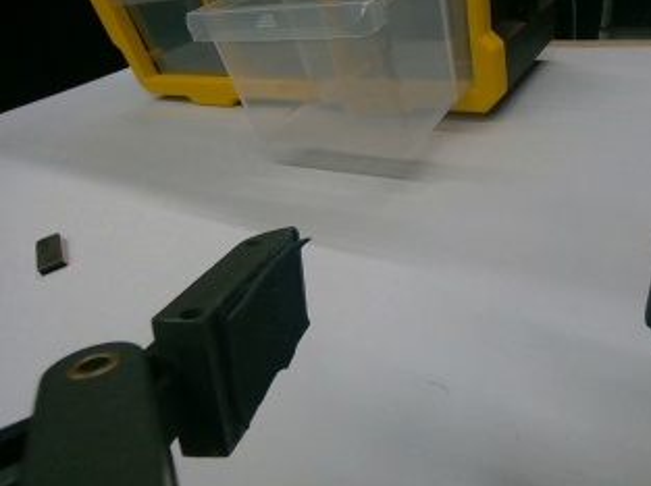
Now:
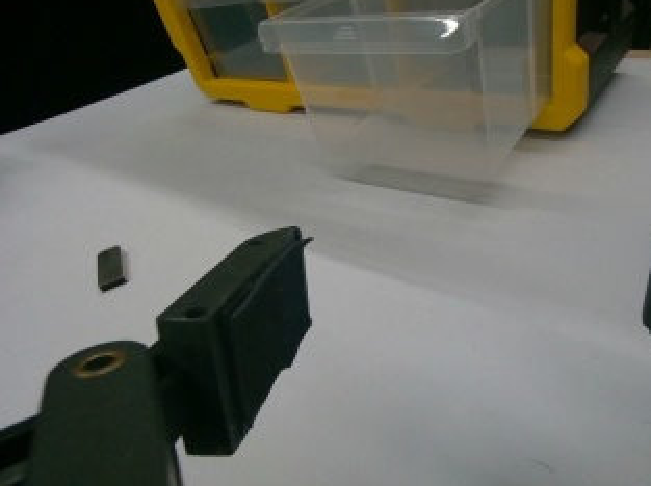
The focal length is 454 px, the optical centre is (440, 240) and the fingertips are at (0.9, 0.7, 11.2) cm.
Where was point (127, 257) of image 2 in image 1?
[67, 243]
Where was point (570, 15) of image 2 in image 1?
[484, 5]
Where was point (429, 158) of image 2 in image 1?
[359, 140]
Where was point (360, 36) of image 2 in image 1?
[282, 23]
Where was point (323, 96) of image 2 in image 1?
[260, 88]
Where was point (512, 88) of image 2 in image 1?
[437, 74]
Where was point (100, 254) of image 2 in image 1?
[39, 241]
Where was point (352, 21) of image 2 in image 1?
[279, 9]
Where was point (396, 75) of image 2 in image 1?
[331, 67]
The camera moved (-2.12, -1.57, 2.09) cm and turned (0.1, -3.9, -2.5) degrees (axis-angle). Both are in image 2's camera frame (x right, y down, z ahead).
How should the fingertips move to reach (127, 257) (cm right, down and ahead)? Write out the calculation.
Match in image 1: (67, 243)
Lens distortion: small
Corrected for the turn = (67, 243) rotated by (-0.1, 3.9, 2.5) degrees = (116, 229)
Shift in y = 229 - 257 = -28 px
Pixels from centre = 229 - 240 = -11 px
Depth = (focal length × move down - pixels from centre × move ahead) / shift = (454 × (-1.57) - (-11) × 2.09) / (-28) = (-712.78 - (-22.99)) / (-28) = -689.79 / (-28) = 24.6 cm
Right of the camera = (x - centre x) × depth / focal length = (127 - 440) × 24.6 / 454 = -17.0 cm
Down from the camera = (y - centre y) × depth / focal length = (257 - 240) × 24.6 / 454 = 0.9 cm
From the fingertips = (right, down, depth) - fingertips = (-17.0, 0.9, 24.6) - (0.9, 0.7, 11.2) = (-17.9, 0.2, 13.4) cm
Would closing now pinch that exact spot? no
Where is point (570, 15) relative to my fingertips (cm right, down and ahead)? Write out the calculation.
Match in image 1: (484, 5)
Lens distortion: small
Corrected for the turn = (484, 5) rotated by (-0.1, 3.9, 2.5) degrees = (526, 7)
Shift in x = 526 - 570 = -44 px
Pixels from centre = 526 - 440 = 86 px
Depth = (focal length × move right - pixels from centre × move ahead) / shift = (454 × (-2.12) - 86 × 2.09) / (-44) = (-962.48 - 179.74) / (-44) = -1142.22 / (-44) = 26.0 cm
Right of the camera ≈ 7.5 cm
Down from the camera ≈ -13.1 cm
From the fingertips = (right, down, depth) - fingertips = (7.5, -13.1, 26.0) - (0.9, 0.7, 11.2) = (6.6, -13.8, 14.8) cm
Would closing now pinch that exact spot? no
